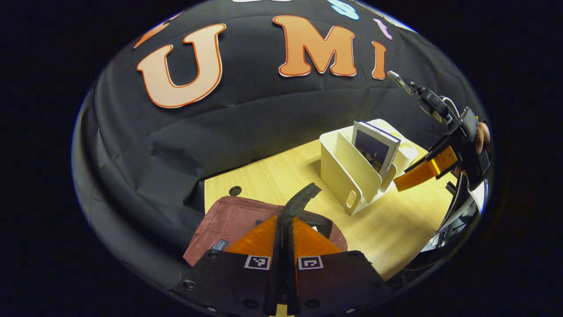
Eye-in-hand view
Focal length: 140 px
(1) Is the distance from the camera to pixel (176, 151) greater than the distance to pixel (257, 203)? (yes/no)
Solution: yes
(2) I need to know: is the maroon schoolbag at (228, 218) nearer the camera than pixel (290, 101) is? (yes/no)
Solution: yes
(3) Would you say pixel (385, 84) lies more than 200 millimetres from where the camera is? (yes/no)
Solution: yes
